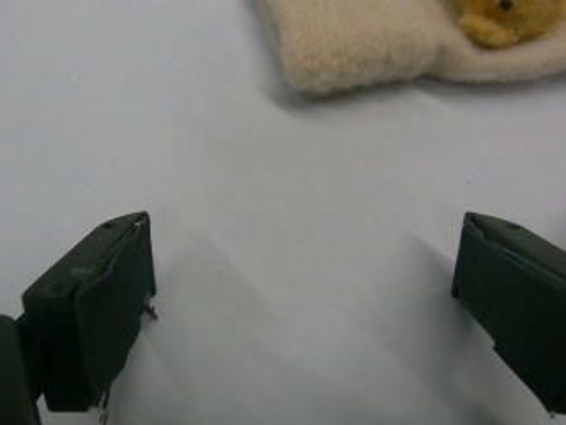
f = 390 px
**Tell me how far it is between the spot at (559, 57) and the spot at (384, 165).
(a) 3 centimetres
(b) 16 centimetres
(c) 7 centimetres**
c

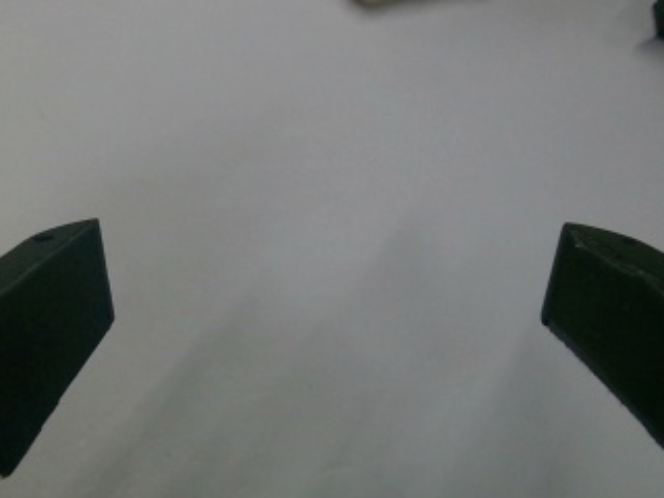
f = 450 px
**Tell me how far it is between the spot at (216, 198) and the spot at (281, 131).
(a) 8 centimetres
(b) 17 centimetres
(c) 37 centimetres
(d) 4 centimetres**
d

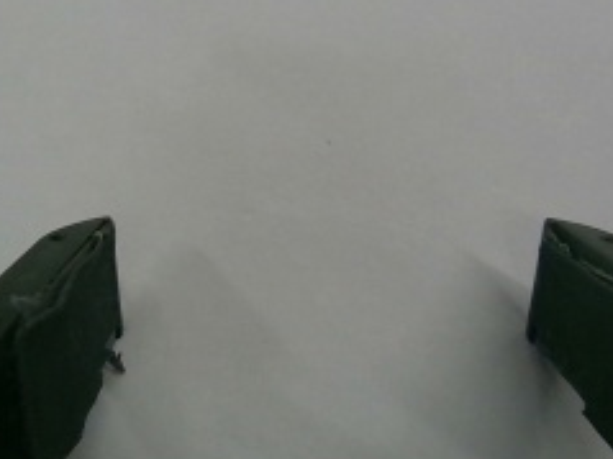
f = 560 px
**Tell me how far it is between the spot at (362, 408) and the spot at (557, 144).
(a) 14 centimetres
(b) 8 centimetres**
b

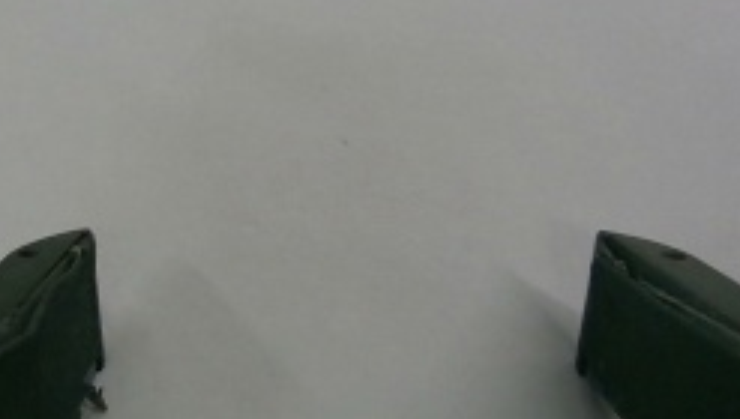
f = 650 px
**Tell me how far it is between the spot at (343, 34) and the spot at (343, 345).
(a) 11 centimetres
(b) 5 centimetres
(c) 7 centimetres
(d) 16 centimetres**
c

